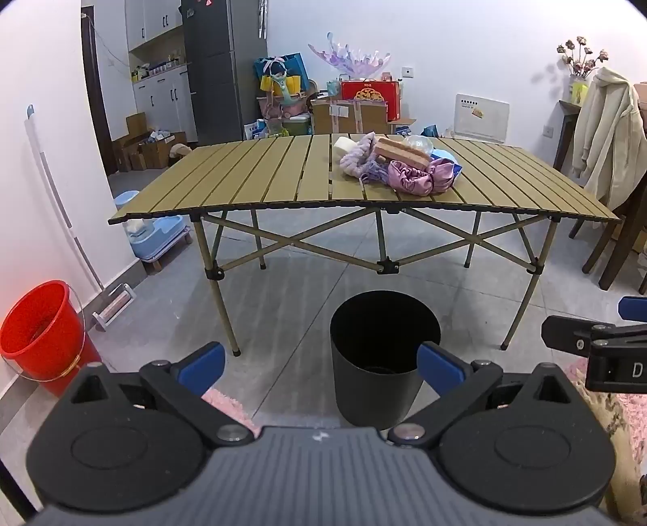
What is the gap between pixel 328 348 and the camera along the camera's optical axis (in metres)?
0.877

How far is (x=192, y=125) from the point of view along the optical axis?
269.1cm

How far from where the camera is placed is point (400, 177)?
0.484 m

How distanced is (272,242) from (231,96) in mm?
1559

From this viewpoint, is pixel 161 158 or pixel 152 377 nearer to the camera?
pixel 152 377

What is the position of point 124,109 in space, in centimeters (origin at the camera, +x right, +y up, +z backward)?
(-235.3, 193.1, -266.5)

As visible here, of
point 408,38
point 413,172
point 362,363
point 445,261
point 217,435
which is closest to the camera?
point 217,435

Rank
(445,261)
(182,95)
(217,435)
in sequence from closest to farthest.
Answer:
(217,435), (445,261), (182,95)

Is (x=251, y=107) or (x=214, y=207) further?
(x=251, y=107)

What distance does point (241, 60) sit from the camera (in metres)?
1.968

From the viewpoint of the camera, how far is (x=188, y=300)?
3.507 ft

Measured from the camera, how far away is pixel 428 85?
1.962 meters

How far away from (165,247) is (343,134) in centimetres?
91.5

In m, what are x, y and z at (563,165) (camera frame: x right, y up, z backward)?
(1.987, 0.865, -1.777)

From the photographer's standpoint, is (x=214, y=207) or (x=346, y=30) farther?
(x=346, y=30)

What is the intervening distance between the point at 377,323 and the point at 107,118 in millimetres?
3673

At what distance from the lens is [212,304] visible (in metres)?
1.052

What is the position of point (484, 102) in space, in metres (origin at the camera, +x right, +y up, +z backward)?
(1.269, 1.307, -1.845)

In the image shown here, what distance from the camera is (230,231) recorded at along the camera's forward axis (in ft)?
4.812

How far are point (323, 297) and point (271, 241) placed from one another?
443 millimetres

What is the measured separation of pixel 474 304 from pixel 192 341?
983 millimetres

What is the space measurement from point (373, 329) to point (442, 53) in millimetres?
2248

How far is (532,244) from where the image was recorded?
4.172 feet
